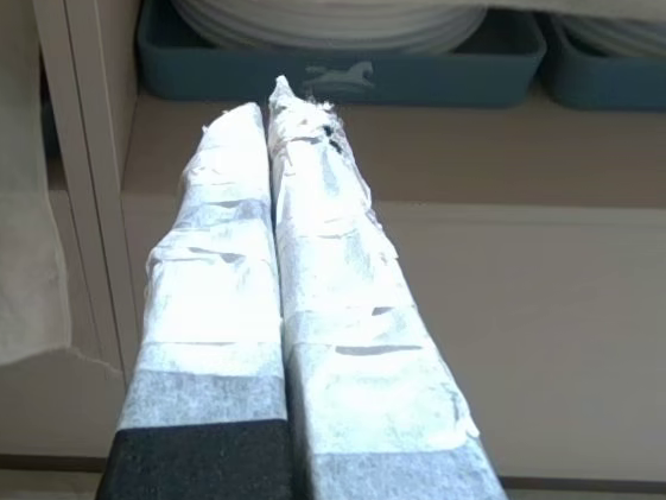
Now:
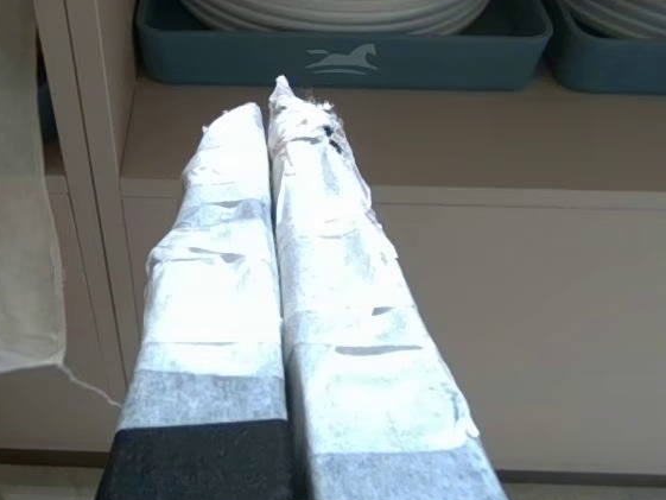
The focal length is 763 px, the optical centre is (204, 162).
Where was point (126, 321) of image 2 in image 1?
[126, 325]
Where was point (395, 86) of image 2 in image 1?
[392, 102]
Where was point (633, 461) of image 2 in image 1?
[626, 468]
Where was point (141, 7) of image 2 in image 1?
[142, 25]
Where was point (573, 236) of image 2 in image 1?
[566, 251]
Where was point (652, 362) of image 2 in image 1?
[644, 373]
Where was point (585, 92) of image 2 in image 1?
[579, 108]
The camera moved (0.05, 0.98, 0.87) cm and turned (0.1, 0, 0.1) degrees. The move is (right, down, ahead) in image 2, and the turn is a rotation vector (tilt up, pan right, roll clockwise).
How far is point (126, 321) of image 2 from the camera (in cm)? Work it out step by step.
In image 1: (126, 325)
Lens distortion: small
Corrected for the turn = (126, 325) rotated by (-0.1, 0, -0.1) degrees = (126, 327)
Parallax in y = 327 - 321 = 6 px, too small to triangulate
Estimated depth ≈ 50.6 cm
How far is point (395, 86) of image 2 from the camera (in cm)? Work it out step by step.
In image 1: (392, 102)
Lens distortion: small
Corrected for the turn = (392, 102) rotated by (-0.1, 0, -0.1) degrees = (392, 103)
Parallax in y = 103 - 86 = 17 px
Pixels from centre = 103 - 162 = -59 px
Depth = (focal length × move down - pixels from centre × move ahead) / parallax = (763 × 0.98 - (-59) × 0.87) / 17 = (747.74 - (-51.33)) / 17 = 799.07 / 17 = 47.0 cm
